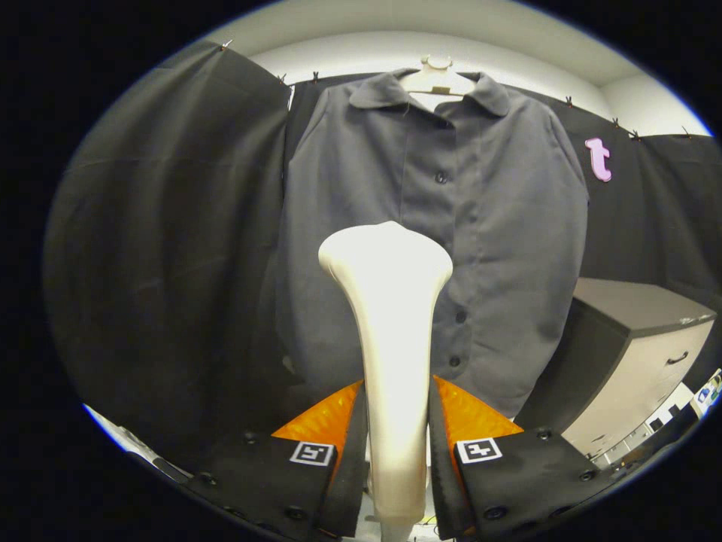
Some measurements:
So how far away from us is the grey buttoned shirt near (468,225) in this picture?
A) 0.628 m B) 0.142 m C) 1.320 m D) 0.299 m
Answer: D
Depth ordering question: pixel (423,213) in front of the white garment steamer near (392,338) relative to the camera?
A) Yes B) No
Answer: B
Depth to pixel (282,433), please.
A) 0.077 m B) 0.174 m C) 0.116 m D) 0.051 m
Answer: A
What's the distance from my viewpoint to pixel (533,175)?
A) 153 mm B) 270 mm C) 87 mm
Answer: B
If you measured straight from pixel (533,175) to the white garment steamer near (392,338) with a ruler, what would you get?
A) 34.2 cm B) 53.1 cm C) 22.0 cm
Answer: A
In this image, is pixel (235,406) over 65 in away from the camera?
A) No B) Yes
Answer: A
